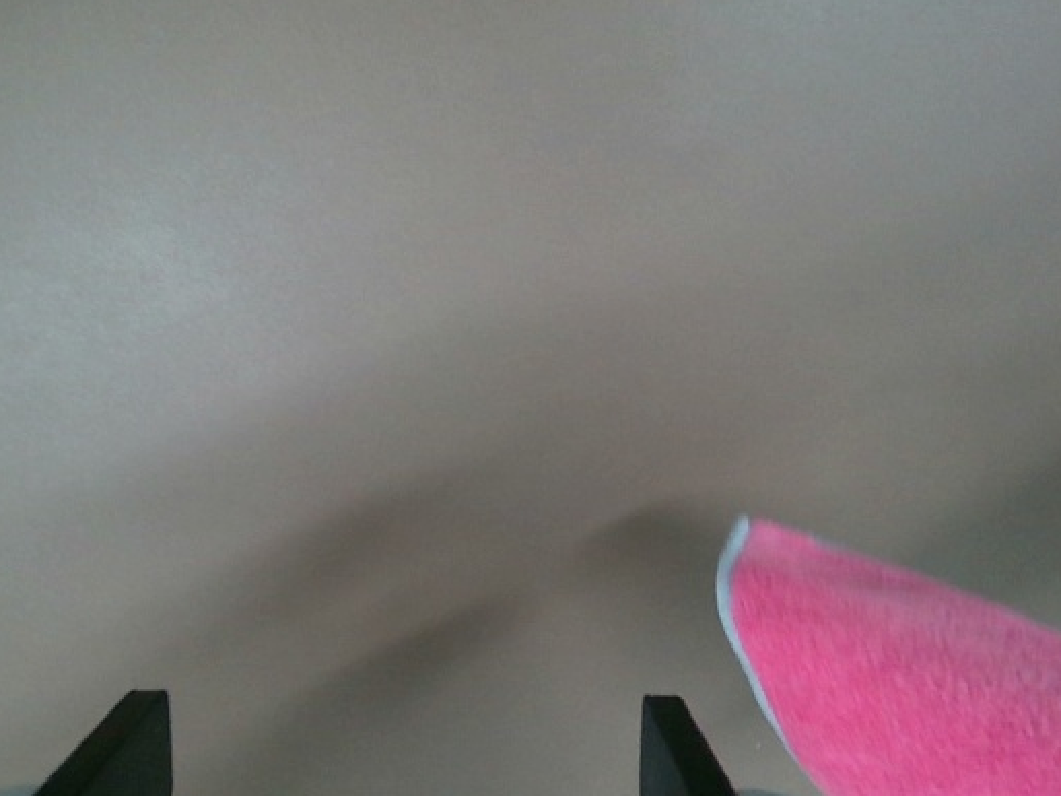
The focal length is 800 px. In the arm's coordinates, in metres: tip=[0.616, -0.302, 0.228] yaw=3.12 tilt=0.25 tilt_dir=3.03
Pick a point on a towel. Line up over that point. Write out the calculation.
Towel: at (950, 720)
Spot straight below the gripper: (319, 490)
Gap right in the image ≈ 0.196 m
Gap up in the image ≈ -0.060 m
Image right, in the arm's axes = (cos(yaw), sin(yaw)) = (cos(3.12), sin(3.12)) = (-1.000, 0.022)
Image up, in the arm's axes = (-sin(yaw), cos(yaw)) = (-0.022, -1.000)
Move = gap right × image right + gap up × image up = 0.196 × (-1.000, 0.022) + (-0.060) × (-0.022, -1.000) = (-0.195, 0.064) m
Goal = tip + move = (0.616, -0.302) + (-0.195, 0.064) = (0.421, -0.238) m
Length of the move = √((-0.195)² + 0.064²) = 0.205 m
Already lined up (within 0.02 m)? 0.205 ≥ 0.02, so no
